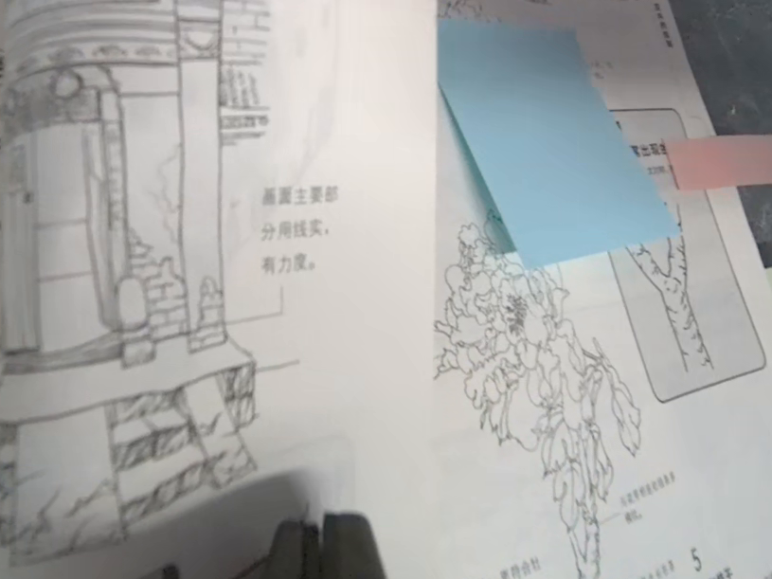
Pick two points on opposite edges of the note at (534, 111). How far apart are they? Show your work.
Real size: about 7.9 cm
Opposite edges: (492, 24), (603, 251)
Apparent size = sqrt((603 - 492)^2 + (251 - 24)^2) = 253 px
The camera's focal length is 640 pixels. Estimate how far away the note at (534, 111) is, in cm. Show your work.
Depth = focal length * real size / apparent size = 640 * 7.9 / 253 = 20.0 cm
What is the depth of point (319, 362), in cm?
10.3
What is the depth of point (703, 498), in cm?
18.9
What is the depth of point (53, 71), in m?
0.091
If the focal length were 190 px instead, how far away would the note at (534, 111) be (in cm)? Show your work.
Depth = focal length * real size / apparent size = 190 * 7.9 / 253 = 5.9 cm
